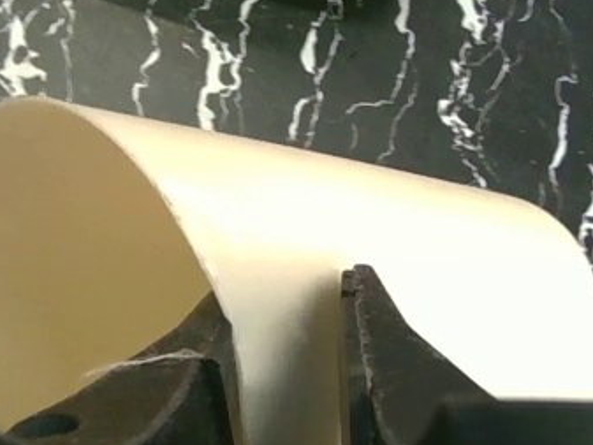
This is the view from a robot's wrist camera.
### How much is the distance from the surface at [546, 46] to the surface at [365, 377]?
49 cm

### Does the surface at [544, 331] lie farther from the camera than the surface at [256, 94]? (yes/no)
No

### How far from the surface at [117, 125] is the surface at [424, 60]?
36 cm

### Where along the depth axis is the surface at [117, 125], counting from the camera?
14 cm

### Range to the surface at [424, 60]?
48 cm

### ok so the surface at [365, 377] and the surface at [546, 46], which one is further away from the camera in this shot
The surface at [546, 46]

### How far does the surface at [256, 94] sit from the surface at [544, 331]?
28 cm

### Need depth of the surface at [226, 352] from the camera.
11 cm

